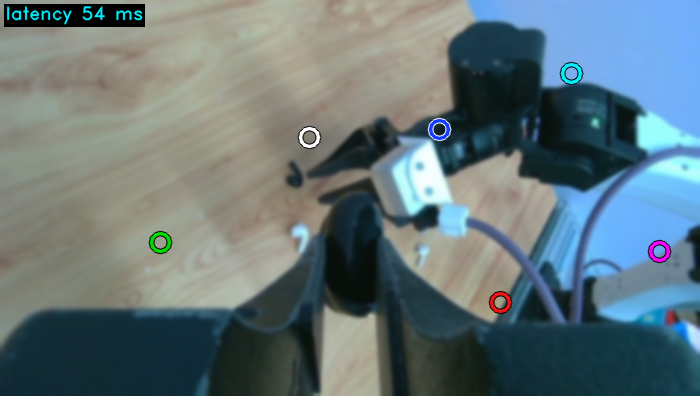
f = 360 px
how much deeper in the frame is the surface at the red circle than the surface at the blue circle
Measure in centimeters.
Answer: 30.4
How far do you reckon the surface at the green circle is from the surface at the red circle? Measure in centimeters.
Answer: 54.5
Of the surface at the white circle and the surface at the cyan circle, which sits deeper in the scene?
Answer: surface at the cyan circle
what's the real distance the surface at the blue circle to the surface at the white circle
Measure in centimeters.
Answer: 17.2
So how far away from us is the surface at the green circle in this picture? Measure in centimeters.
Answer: 31.4
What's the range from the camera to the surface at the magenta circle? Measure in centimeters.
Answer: 80.5
